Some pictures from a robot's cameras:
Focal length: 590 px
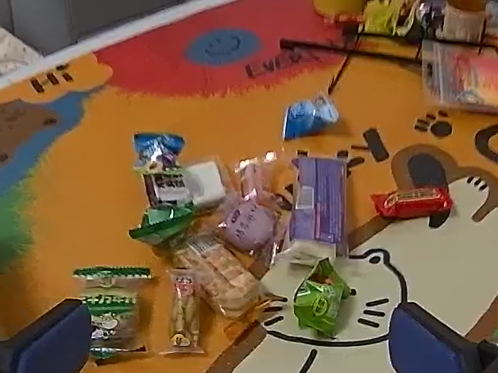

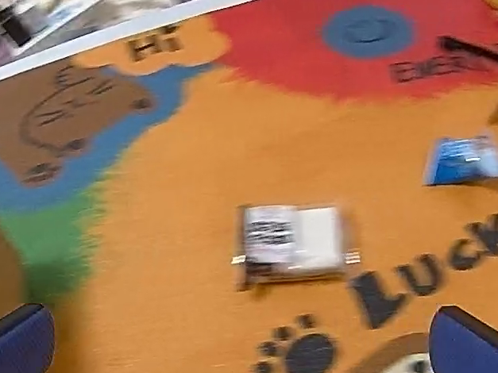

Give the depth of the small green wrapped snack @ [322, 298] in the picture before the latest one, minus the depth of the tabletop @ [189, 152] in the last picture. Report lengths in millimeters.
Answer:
-87 millimeters.
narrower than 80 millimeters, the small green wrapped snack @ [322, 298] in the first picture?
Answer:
Yes.
